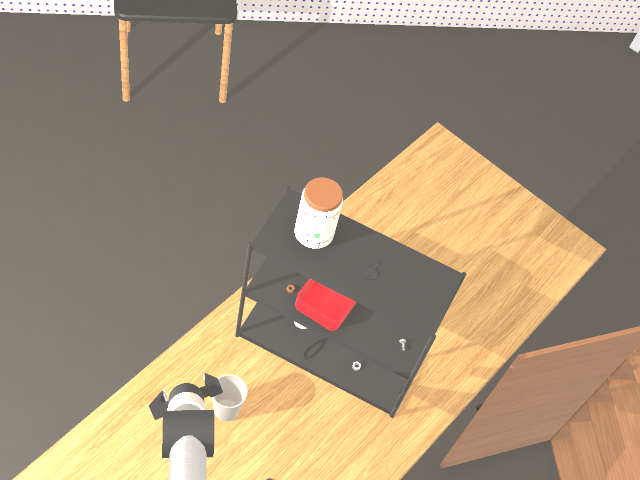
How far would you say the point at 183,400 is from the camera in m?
1.682

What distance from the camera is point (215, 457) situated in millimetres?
2176

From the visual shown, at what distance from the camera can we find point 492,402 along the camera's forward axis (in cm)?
259.0

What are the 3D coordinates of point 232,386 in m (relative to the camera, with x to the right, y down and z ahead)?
(-0.207, 0.347, 2.209)

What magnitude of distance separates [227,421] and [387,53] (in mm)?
2250

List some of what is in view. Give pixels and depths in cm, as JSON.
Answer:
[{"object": "cup", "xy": [229, 397], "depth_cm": 224.8}]

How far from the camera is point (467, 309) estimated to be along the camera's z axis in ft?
8.196

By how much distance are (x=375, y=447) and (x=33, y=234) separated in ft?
5.358

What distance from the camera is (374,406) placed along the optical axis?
7.556 feet

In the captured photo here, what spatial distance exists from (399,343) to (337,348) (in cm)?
24.6

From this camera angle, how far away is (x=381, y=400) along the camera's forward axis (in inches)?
90.41

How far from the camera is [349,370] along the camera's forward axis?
7.641ft

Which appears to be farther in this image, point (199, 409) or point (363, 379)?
point (363, 379)

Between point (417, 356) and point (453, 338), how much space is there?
12.67 inches

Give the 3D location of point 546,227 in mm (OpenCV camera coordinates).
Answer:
(654, -36, 2690)

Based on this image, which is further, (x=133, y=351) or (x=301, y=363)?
(x=133, y=351)

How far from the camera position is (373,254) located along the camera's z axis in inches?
80.24

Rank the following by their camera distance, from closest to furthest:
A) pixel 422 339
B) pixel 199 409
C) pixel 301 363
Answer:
pixel 199 409
pixel 422 339
pixel 301 363
